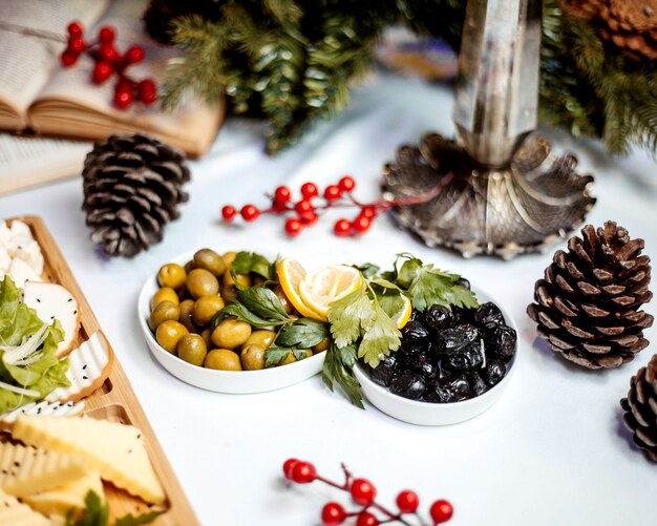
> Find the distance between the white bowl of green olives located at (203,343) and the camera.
0.652 m, roughly.
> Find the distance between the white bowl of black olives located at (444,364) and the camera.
0.632 m, roughly.
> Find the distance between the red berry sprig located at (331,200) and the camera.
0.795 m, roughly.
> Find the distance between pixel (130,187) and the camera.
0.731 m, roughly.
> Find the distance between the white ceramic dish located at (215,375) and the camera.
0.642 m, roughly.
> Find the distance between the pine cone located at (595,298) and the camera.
0.639 m, roughly.
